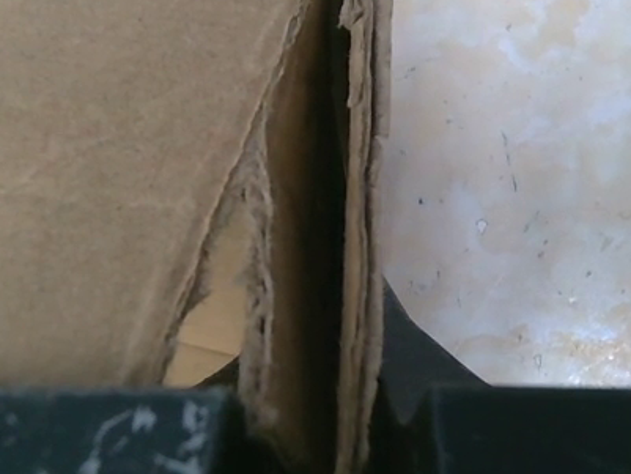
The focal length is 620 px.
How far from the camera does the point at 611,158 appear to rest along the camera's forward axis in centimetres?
23.5

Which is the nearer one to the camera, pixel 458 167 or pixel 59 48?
pixel 59 48

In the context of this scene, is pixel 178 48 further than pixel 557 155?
No

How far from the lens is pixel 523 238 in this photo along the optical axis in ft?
0.789

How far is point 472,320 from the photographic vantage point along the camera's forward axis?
0.797 feet

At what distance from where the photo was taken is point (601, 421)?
32 mm

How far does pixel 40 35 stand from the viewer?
0.239ft

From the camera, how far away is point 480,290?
0.243m

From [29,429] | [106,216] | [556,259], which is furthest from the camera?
[556,259]

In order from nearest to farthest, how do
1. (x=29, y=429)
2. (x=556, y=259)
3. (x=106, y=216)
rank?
(x=29, y=429), (x=106, y=216), (x=556, y=259)

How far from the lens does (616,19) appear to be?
23.8 cm

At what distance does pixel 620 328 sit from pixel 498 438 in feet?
0.742

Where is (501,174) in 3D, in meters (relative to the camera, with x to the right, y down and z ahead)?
(0.075, -0.026, 0.244)

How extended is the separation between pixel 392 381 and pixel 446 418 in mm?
44

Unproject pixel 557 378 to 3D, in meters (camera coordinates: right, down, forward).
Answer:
(0.093, 0.055, 0.234)

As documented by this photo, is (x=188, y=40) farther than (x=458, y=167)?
No

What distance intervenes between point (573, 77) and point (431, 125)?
0.198ft

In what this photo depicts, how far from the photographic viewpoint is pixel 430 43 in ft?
0.838

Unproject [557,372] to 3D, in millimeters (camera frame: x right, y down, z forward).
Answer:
(94, 52, 234)

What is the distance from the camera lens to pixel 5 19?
0.244ft

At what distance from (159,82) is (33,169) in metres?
0.016

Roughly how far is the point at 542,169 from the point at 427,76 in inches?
2.42
